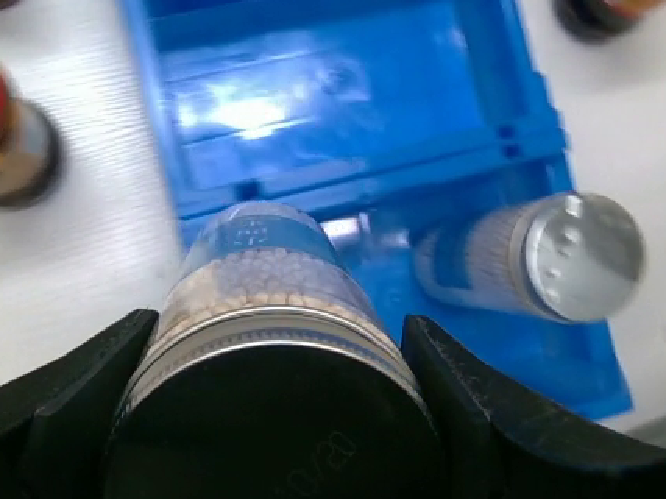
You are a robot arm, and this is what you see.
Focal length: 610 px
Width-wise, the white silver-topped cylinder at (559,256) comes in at 0.050 meters.
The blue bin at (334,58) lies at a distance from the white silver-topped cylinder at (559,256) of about 0.215 meters.
